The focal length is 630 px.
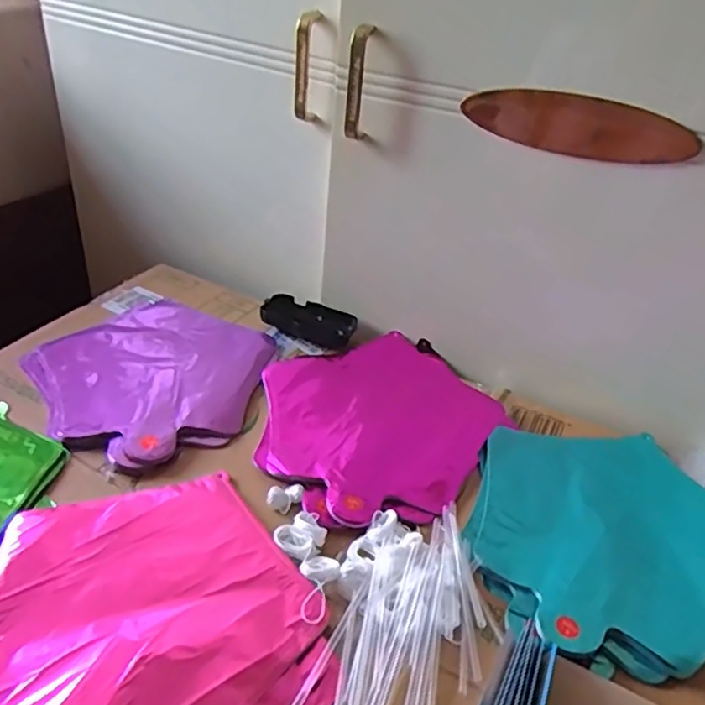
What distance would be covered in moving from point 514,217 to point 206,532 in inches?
17.48

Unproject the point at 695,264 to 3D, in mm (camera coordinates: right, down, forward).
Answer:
(345, -88, 648)

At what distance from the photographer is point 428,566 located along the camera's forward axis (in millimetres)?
472

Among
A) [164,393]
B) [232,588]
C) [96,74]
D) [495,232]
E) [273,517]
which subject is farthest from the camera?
[96,74]

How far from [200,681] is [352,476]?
0.669 feet

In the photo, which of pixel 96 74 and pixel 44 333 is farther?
pixel 96 74

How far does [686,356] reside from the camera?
66.4 cm

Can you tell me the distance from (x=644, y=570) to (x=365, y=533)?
218 mm

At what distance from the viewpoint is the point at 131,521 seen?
0.497 m

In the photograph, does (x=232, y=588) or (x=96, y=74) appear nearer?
(x=232, y=588)

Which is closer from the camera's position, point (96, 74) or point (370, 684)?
point (370, 684)

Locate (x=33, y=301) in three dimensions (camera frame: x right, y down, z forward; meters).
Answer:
(-0.570, -0.091, 1.112)

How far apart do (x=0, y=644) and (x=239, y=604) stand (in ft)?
0.507

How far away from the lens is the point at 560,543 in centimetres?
51.9

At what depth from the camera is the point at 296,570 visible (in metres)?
0.469

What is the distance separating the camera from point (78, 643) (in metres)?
0.408

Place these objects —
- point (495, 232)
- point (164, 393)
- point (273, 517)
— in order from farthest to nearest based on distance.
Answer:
point (495, 232) > point (164, 393) > point (273, 517)

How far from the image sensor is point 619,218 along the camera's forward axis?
65.9cm

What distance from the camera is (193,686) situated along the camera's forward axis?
1.284 ft

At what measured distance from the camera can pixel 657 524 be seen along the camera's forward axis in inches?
21.47

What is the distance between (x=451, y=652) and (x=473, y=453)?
207 millimetres

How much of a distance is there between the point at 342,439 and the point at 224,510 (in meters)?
0.129

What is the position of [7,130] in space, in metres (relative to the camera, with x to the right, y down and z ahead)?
(-0.633, -0.408, 1.138)
